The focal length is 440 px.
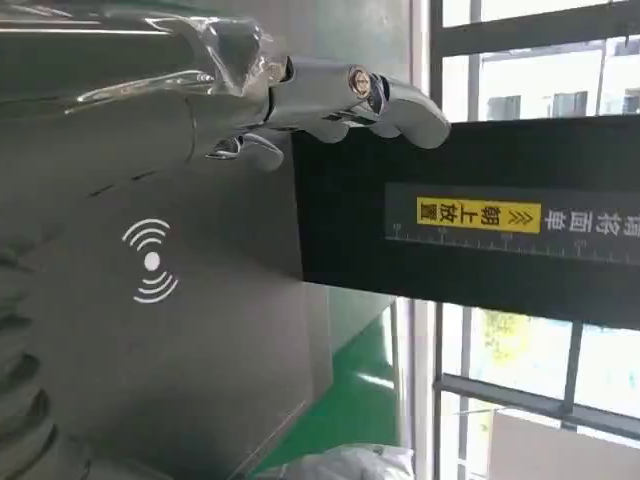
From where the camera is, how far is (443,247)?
35.4 centimetres

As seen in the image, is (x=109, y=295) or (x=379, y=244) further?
(x=379, y=244)

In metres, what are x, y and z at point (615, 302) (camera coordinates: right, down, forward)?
(0.210, 0.044, 0.301)

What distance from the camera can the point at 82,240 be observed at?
9.28 inches

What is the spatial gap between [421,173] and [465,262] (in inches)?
3.16

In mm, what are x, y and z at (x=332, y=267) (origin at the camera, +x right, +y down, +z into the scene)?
(12, 26, 417)

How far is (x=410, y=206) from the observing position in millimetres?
360

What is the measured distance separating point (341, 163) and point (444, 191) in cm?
9.4

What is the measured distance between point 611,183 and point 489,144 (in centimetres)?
8.4

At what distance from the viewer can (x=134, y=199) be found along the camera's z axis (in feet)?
0.864

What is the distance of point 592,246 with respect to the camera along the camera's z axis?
0.299 m

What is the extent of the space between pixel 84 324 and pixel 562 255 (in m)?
0.317

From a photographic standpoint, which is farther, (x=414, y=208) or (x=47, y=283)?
(x=414, y=208)

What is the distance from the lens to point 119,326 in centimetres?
26.1

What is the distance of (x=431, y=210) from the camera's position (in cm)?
35.1

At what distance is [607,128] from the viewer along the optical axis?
0.276 m

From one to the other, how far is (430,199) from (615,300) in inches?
5.93

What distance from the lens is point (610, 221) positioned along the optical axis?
29.0 cm

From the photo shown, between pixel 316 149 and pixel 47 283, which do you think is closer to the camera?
pixel 47 283

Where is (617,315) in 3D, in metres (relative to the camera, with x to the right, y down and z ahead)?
(0.213, 0.054, 0.302)

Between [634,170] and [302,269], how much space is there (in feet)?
0.943
